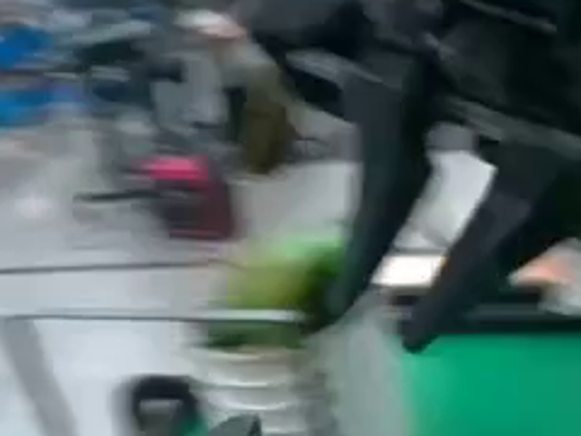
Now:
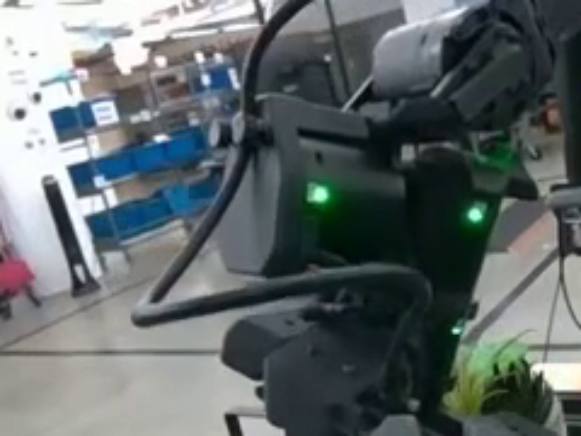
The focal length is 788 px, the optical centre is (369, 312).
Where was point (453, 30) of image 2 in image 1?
moved
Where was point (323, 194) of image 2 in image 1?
moved
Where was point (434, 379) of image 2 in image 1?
moved
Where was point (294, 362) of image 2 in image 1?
moved
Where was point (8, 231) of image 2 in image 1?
out of view
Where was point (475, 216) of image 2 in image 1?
moved
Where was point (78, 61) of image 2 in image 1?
out of view
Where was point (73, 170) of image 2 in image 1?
out of view
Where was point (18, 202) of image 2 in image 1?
out of view
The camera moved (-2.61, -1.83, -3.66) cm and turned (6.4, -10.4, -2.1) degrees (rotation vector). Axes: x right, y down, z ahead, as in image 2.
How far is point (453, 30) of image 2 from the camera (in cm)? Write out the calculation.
Same point in image 1: it moved, so can't triangulate
Depth ≈ 35.2 cm
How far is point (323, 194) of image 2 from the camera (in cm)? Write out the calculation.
Same point in image 1: it moved, so can't triangulate
Depth ≈ 31.8 cm
